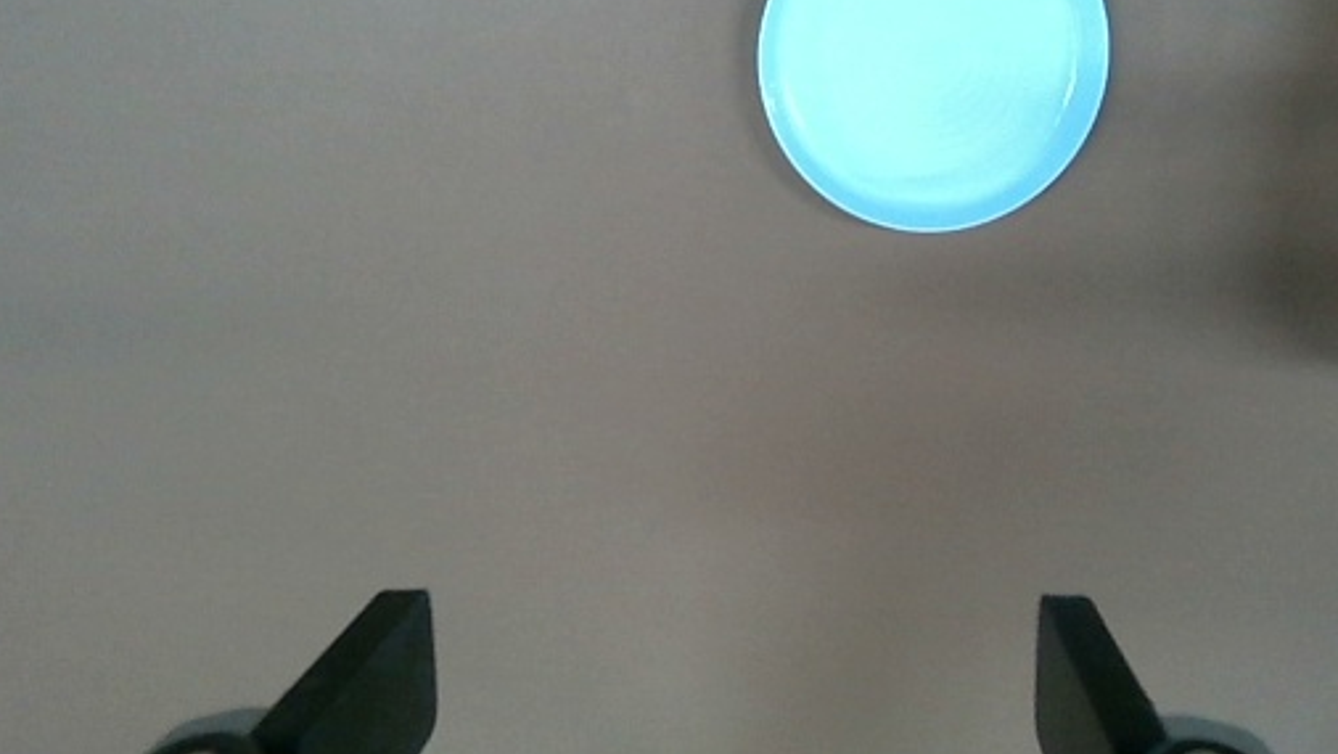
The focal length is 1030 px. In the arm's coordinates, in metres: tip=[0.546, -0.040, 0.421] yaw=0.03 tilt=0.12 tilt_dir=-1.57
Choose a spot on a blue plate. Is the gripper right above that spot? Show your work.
Blue plate: pixel (934, 22)
Spot straight below the gripper: (783, 217)
Gap right in the image ≈ 0.083 m
Gap up in the image ≈ 0.107 m
Image right, in the arm's axes = (cos(yaw), sin(yaw)) = (cos(0.03), sin(0.03)) = (1.000, 0.030)
Image up, in the arm's axes = (-sin(yaw), cos(yaw)) = (-0.030, 1.000)
Move = gap right × image right + gap up × image up = 0.083 × (1.000, 0.030) + 0.107 × (-0.030, 1.000) = (0.080, 0.109) m
New position = tip + move = (0.546, -0.040) + (0.080, 0.109) = (0.626, 0.069) m
Distance to move = √(0.080² + 0.109²) = 0.135 m
Lined up (within 0.02 m)? 0.135 ≥ 0.02, so no
